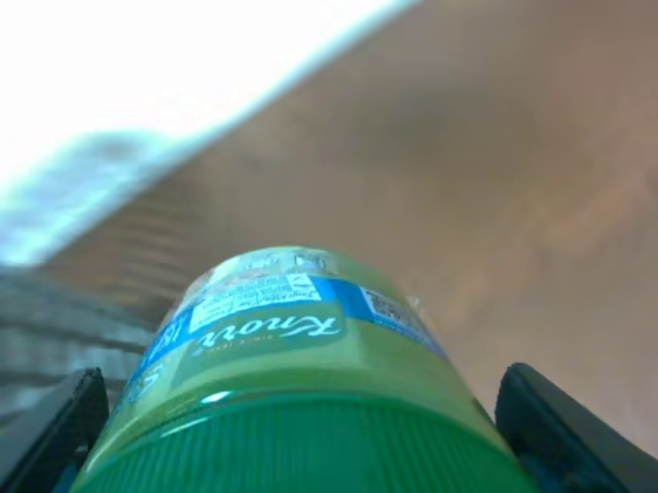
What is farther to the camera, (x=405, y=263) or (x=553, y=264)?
(x=405, y=263)

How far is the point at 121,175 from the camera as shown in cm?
54.3

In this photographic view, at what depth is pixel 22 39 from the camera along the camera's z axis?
362 mm

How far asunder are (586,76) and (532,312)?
246mm

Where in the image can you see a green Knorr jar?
(285,341)

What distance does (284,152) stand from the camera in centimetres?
53.0

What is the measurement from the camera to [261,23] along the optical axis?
466 mm

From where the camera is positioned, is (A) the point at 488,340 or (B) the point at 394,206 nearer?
(A) the point at 488,340

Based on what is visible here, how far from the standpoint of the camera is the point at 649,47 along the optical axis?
439 millimetres

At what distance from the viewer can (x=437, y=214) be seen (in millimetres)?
450

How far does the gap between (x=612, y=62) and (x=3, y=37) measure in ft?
1.824

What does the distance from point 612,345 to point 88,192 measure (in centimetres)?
57.5

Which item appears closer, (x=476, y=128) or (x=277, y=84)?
(x=476, y=128)

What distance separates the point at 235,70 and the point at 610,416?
19.25 inches

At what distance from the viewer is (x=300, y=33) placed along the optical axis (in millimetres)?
501

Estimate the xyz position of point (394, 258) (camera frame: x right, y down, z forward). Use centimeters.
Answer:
(6.5, 1.2, 44.9)

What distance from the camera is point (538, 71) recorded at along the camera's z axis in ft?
1.526

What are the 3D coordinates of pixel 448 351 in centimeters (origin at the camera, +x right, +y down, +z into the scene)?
(10.8, 9.5, 40.6)
